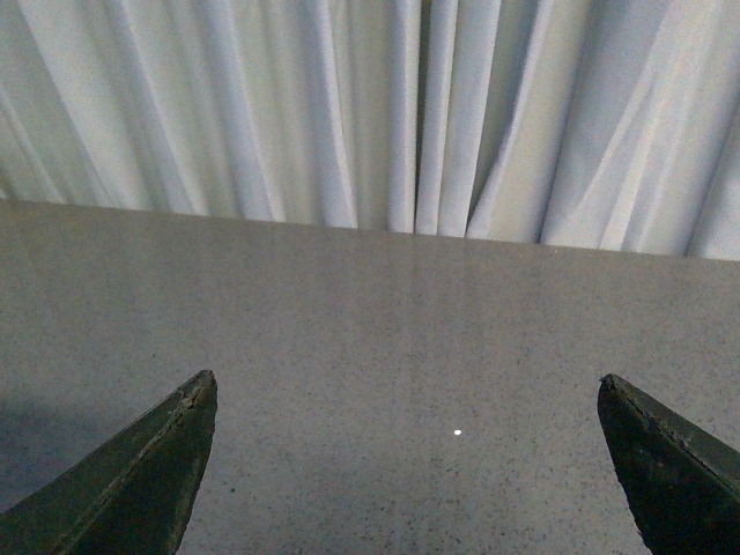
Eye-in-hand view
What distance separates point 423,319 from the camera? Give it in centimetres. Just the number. 50.2
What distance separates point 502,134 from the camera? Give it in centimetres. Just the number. 55.5
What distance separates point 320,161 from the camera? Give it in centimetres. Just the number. 65.7
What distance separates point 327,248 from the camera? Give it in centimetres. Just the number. 65.3
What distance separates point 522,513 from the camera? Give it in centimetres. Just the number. 31.2
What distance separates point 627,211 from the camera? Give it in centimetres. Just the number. 57.2
